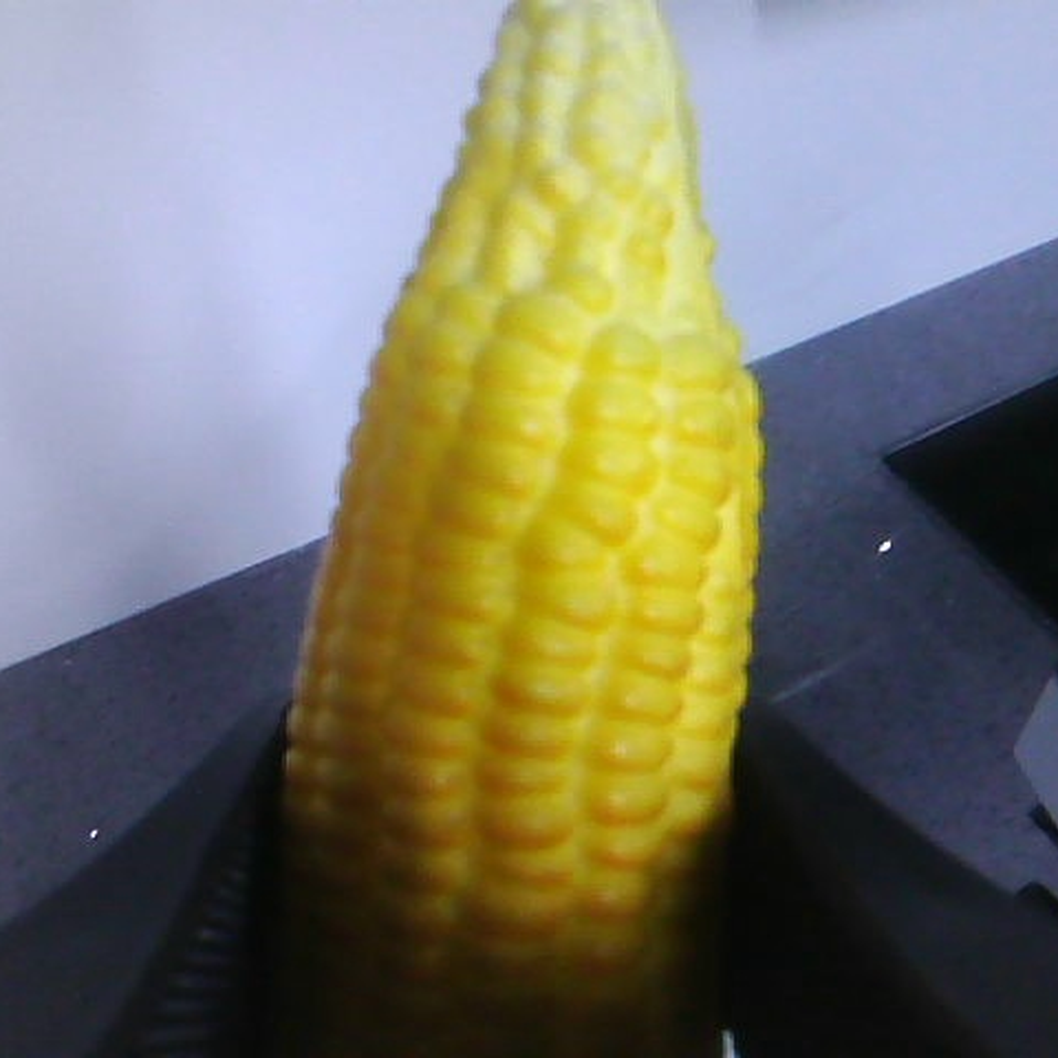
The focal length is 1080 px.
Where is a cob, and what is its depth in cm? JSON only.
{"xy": [523, 673], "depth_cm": 8.7}
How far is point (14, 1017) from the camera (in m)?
0.064
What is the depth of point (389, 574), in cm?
9.1
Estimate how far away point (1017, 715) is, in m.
0.553
